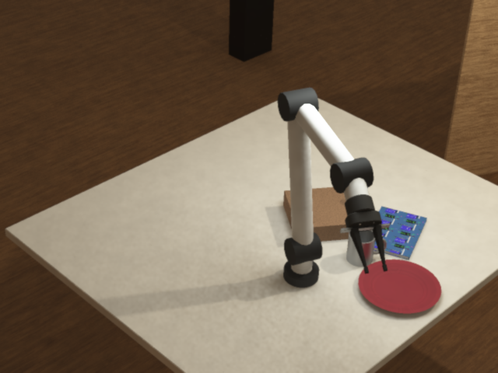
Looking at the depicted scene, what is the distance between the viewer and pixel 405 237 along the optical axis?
9.064 feet

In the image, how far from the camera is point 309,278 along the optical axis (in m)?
2.561

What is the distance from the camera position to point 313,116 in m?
2.343

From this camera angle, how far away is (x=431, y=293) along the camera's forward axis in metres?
2.558

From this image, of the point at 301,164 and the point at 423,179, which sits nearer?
the point at 301,164

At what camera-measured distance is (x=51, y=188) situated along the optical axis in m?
4.001

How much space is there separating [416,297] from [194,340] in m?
0.627

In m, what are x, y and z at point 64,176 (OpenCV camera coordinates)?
(-0.807, -0.046, 4.082)

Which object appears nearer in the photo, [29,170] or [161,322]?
[161,322]

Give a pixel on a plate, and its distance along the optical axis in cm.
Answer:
[400, 287], 258.7 cm

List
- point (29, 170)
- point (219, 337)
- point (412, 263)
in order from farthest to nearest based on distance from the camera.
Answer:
point (29, 170) > point (412, 263) > point (219, 337)

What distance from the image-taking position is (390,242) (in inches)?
107.83

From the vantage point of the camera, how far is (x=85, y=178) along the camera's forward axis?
4.072 m

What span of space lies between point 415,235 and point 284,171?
51.2 cm

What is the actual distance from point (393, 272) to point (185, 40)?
2.902 m

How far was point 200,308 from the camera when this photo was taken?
98.21 inches

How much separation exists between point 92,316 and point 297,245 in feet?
3.690

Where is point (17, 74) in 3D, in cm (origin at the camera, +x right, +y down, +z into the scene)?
(-119.9, -58.3, 484.3)
